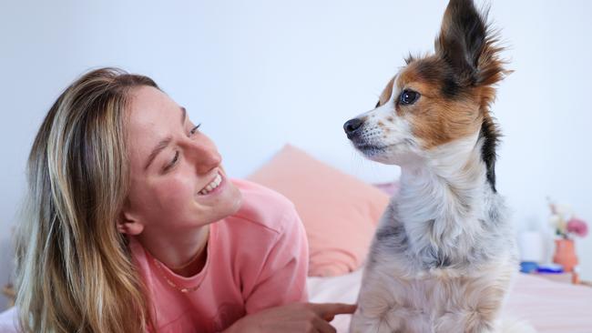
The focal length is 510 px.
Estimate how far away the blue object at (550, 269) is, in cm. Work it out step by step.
Edge pixels: (536, 269), (563, 269)
True size ≈ 16.7 cm
Size in pixels = 563 − 536 = 27 px
Depth = focal length × true size ÷ size in pixels = 510 × 16.7 ÷ 27 = 315.4 cm
